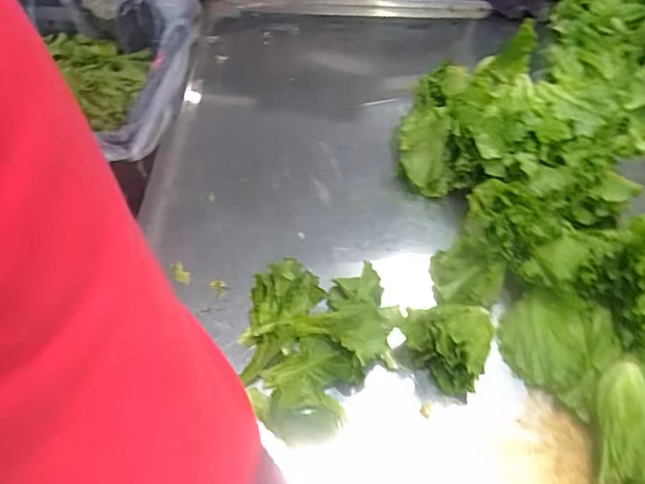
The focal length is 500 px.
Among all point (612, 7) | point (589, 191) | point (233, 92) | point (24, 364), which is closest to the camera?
point (24, 364)

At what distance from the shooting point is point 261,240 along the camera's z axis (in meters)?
0.645

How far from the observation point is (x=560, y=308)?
55.4 centimetres

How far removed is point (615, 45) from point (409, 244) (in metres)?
0.555

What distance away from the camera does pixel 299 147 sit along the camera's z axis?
0.756 m

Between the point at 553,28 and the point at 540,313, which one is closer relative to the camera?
the point at 540,313

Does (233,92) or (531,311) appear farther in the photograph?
(233,92)

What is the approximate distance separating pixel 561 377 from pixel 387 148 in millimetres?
386

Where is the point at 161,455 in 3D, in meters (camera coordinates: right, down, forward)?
(-0.047, 0.062, 0.144)

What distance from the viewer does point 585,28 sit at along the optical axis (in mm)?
869

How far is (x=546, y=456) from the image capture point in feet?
1.645

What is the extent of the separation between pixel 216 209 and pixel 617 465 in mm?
533

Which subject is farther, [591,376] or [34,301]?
[591,376]

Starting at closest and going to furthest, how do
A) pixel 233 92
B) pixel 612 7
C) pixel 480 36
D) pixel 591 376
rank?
pixel 591 376
pixel 233 92
pixel 612 7
pixel 480 36

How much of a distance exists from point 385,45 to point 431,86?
411mm

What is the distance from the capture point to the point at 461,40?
44.70 inches

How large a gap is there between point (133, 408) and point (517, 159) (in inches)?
22.79

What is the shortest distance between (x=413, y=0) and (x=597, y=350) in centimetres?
77.9

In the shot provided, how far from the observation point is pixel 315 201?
0.693 metres

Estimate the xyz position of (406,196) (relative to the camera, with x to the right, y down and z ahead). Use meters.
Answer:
(0.119, -0.065, 0.708)

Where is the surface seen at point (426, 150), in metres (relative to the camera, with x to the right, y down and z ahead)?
(0.147, -0.130, 0.701)

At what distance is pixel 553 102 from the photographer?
26.26 inches

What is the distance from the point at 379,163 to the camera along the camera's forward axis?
734mm
